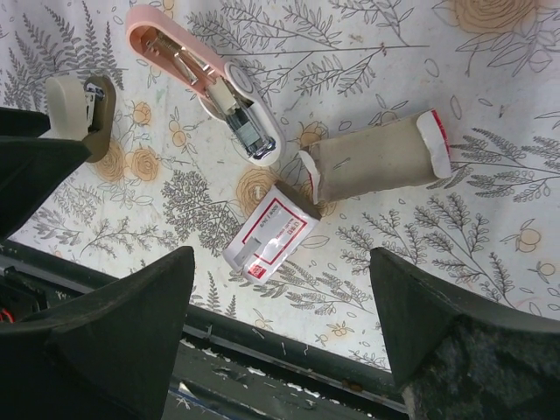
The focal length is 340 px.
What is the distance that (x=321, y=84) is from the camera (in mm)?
206

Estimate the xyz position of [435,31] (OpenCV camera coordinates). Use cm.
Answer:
(7.9, -9.5, 17.6)

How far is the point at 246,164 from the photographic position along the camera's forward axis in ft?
0.787

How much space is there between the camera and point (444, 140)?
17.9cm

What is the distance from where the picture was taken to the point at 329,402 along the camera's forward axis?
262 millimetres

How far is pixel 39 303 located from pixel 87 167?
0.613ft

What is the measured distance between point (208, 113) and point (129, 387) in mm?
181

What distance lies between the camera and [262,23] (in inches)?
8.26

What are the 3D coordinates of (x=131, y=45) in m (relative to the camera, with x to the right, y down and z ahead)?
(-0.077, -0.086, 0.173)

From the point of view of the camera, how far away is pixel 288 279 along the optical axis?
0.250 m

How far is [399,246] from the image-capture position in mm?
212

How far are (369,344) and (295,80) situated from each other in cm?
18.3

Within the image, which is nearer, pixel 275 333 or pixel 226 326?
pixel 275 333

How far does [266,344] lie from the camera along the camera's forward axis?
0.293 metres

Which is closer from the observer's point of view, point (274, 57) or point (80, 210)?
point (274, 57)

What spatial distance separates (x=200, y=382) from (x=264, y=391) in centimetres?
6.9

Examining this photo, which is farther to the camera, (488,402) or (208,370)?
(208,370)
